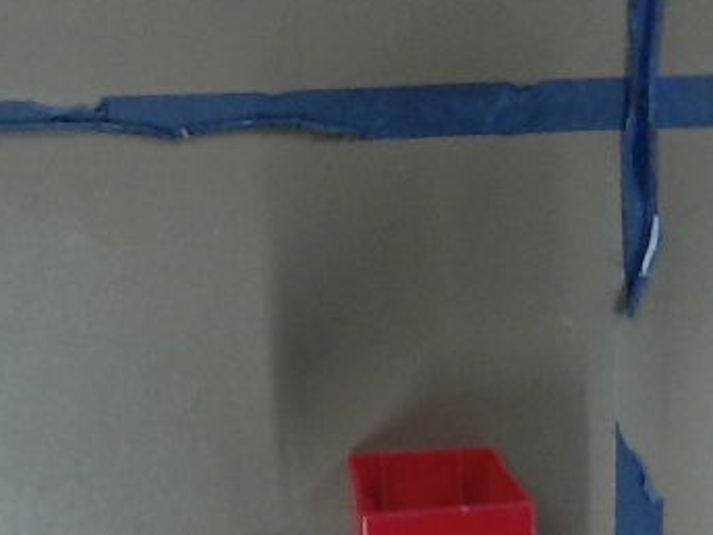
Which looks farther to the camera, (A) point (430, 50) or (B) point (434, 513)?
(A) point (430, 50)

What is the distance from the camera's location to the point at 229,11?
0.182 meters

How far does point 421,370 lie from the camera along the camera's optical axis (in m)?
0.195

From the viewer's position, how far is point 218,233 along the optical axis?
0.188 meters

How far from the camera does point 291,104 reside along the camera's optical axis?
18.5 centimetres

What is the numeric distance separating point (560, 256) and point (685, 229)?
0.99 inches

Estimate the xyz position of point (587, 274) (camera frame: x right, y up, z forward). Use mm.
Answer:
(46, -2, 195)

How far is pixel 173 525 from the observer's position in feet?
0.640

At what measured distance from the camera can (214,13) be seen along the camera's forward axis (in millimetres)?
182

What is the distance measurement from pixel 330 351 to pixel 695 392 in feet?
0.247

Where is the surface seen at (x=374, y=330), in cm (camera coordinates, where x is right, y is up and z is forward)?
(0.3, -1.3, 19.3)

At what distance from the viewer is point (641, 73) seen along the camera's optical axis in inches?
7.50

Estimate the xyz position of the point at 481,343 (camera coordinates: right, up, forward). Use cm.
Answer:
(2.5, -1.5, 19.5)

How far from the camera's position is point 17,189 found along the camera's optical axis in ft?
0.600

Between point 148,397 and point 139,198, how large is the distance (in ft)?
0.131

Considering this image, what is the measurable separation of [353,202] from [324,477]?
0.057 metres

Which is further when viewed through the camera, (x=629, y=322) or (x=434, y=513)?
(x=629, y=322)

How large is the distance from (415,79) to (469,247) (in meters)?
0.034

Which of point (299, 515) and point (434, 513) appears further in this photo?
point (299, 515)

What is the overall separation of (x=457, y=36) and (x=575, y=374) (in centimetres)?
7.1

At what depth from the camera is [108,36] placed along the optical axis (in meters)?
0.180
